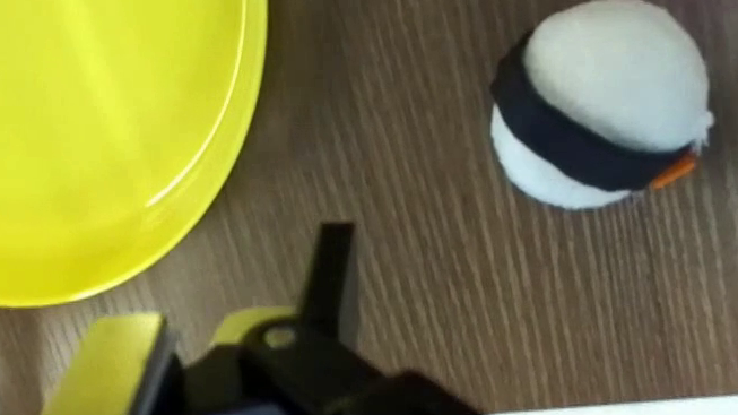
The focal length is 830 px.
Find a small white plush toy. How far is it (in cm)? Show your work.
Location: (599, 87)
Endpoints: (492, 139), (704, 65)
Span in the image = sqrt((704 - 492)^2 + (139 - 65)^2) = 225 px
True span: about 4.9 cm
Distance from the camera = focal length * true span / span in the image = 830 * 4.9 / 225 = 18.1 cm
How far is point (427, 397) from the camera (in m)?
0.094
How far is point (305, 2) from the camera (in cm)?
22.0
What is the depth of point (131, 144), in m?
0.243
